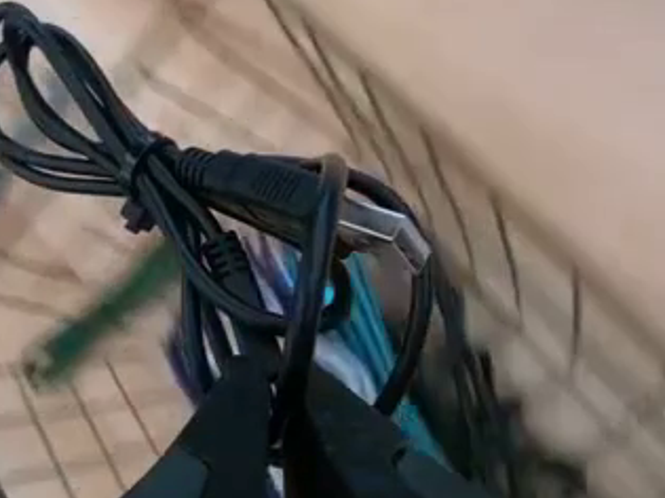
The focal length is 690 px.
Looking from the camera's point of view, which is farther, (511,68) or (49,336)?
(49,336)

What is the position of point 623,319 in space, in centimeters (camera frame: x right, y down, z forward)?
(11.0, 2.8, 28.7)

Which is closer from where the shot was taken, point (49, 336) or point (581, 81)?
point (581, 81)

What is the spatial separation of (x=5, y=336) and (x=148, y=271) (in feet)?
0.449

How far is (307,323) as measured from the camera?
0.327ft

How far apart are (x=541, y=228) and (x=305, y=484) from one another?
0.788ft

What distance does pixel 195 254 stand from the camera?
128 millimetres

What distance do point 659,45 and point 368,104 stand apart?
122 mm

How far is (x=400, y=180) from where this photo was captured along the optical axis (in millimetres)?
335

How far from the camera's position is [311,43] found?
1.210 feet

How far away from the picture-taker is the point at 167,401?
375 mm

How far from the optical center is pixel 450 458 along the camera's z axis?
0.305 meters

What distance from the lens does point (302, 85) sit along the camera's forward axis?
36.8 cm

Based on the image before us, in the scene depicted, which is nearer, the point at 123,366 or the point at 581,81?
the point at 581,81

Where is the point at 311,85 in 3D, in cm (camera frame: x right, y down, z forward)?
(-1.3, -8.6, 36.5)

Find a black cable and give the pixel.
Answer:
[172, 167]

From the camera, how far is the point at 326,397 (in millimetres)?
90

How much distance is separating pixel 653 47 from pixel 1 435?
1.405 feet
